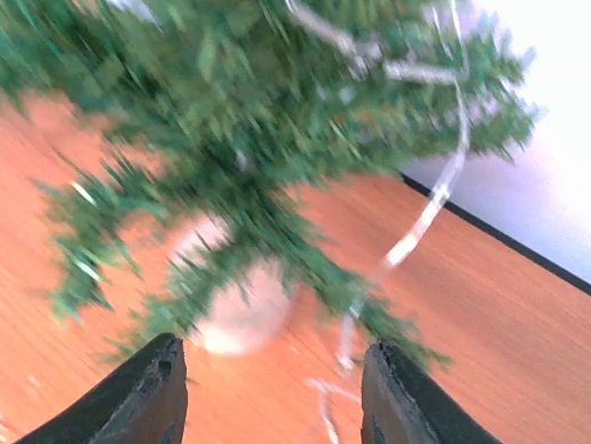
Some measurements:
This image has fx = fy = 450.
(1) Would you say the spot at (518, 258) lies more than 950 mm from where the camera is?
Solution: no
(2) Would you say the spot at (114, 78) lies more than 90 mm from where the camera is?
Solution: yes
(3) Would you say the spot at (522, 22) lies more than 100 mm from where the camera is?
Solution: yes
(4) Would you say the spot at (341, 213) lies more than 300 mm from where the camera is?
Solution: yes
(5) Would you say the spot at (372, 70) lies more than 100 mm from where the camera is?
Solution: yes
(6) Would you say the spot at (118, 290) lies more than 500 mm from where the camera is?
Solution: no
